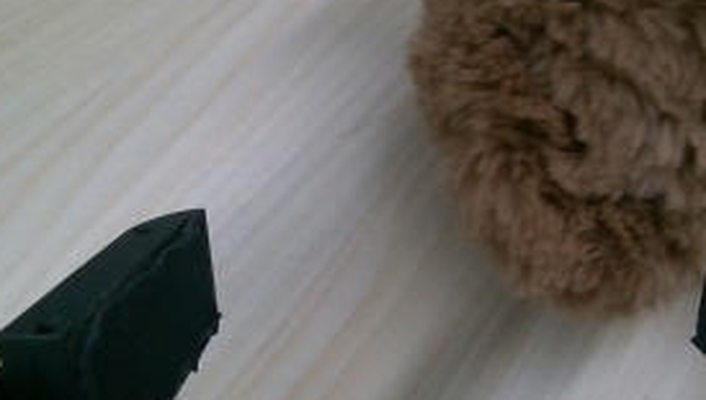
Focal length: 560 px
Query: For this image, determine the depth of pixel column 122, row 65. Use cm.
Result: 21.2
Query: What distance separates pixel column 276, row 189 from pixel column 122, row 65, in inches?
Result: 3.0
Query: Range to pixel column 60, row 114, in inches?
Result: 7.9
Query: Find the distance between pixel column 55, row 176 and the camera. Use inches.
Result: 7.5
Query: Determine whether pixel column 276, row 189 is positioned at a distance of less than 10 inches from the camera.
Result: yes
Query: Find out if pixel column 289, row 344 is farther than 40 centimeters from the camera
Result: no
